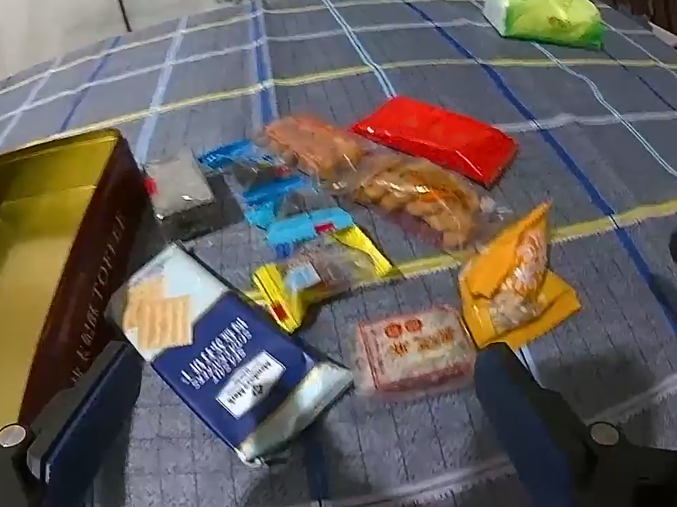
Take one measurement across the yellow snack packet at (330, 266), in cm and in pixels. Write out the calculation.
Real span ~ 6.0 cm
Endpoints: (265, 305), (372, 242)
Span in the image = sqrt((372 - 265)**2 + (305 - 242)**2) = 124 px
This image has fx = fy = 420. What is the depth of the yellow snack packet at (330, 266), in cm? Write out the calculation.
Distance from the camera = focal length * real span / span in the image = 420 * 6.0 / 124 = 20.3 cm
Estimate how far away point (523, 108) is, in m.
0.305
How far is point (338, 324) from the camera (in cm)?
19.5
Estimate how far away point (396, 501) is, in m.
0.136
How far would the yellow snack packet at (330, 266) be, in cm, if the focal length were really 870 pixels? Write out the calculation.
Distance from the camera = focal length * real span / span in the image = 870 * 6.0 / 124 = 42.1 cm
